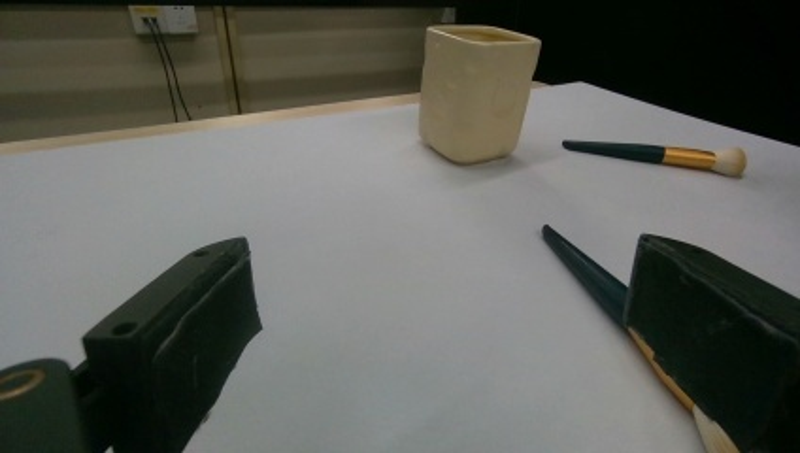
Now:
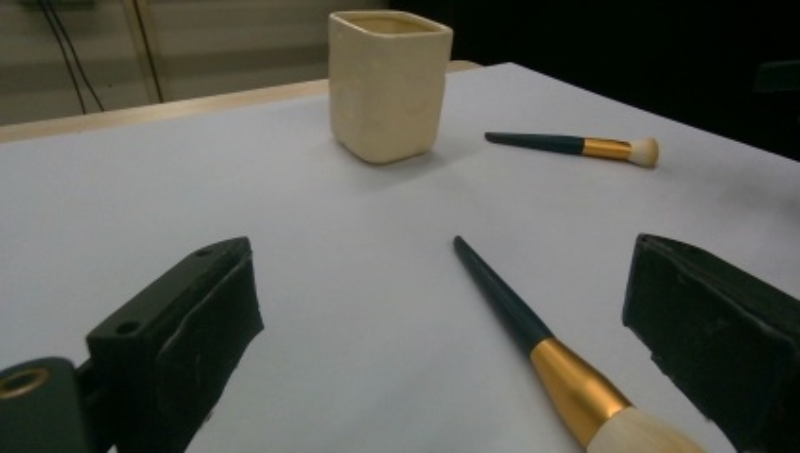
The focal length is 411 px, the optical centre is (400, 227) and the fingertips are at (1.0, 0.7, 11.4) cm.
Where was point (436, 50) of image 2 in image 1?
[525, 58]
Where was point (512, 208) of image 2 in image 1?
[594, 207]
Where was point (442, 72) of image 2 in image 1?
[528, 80]
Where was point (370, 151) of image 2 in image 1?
[457, 152]
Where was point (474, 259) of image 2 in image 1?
[565, 246]
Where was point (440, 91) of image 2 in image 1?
[525, 99]
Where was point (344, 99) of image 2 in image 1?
[435, 102]
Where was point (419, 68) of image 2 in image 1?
[509, 74]
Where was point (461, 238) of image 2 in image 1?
[549, 227]
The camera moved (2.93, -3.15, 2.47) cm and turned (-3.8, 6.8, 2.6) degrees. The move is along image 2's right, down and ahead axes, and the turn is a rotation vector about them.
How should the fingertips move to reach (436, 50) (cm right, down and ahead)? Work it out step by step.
Same point in image 1: (525, 58)
Lens distortion: small
Without the rotation = (525, 58) rotated by (3.8, -6.8, -2.6) degrees = (468, 26)
Shift in x = 468 − 436 = 32 px
Pixels from centre = 468 − 400 = 68 px
Depth = (focal length × move right − pixels from centre × move ahead) / shift = (411 × 2.93 − 68 × 2.47) / 32 = (1204.23 − 167.96) / 32 = 1036.27 / 32 = 32.4 cm
Right of the camera = (x − centre x) × depth / focal length = (436 − 400) × 32.4 / 411 = 2.8 cm
Down from the camera = (y − centre y) × depth / focal length = (50 − 227) × 32.4 / 411 = -14.0 cm
Offset = (right, down, depth) − fingertips = (2.8, -14.0, 32.4) − (1.0, 0.7, 11.4) = (1.8, -14.7, 21.0) cm
Is that point where the fingertips would close? no
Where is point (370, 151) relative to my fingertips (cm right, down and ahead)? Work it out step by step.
Same point in image 1: (457, 152)
Lens distortion: small
Without the rotation = (457, 152) rotated by (3.8, -6.8, -2.6) degrees = (404, 123)
Shift in x = 404 − 370 = 34 px
Pixels from centre = 404 − 400 = 4 px
Depth = (focal length × move right − pixels from centre × move ahead) / shift = (411 × 2.93 − 4 × 2.47) / 34 = (1204.23 − 9.88) / 34 = 1194.35 / 34 = 35.1 cm
Right of the camera = (x − centre x) × depth / focal length = (370 − 400) × 35.1 / 411 = -2.6 cm
Down from the camera = (y − centre y) × depth / focal length = (151 − 227) × 35.1 / 411 = -6.5 cm
Offset = (right, down, depth) − fingertips = (-2.6, -6.5, 35.1) − (1.0, 0.7, 11.4) = (-3.6, -7.2, 23.7) cm
Is that point where the fingertips would close? no
